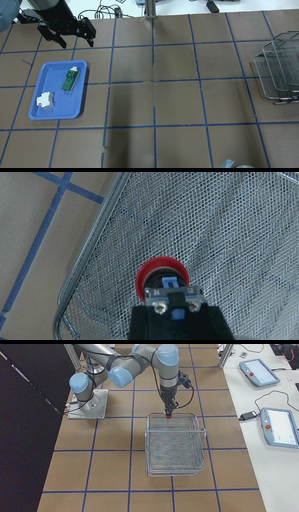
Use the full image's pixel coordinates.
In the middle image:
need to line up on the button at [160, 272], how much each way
left: 0.007m, up: 0.016m
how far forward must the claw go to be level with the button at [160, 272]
~0.044m
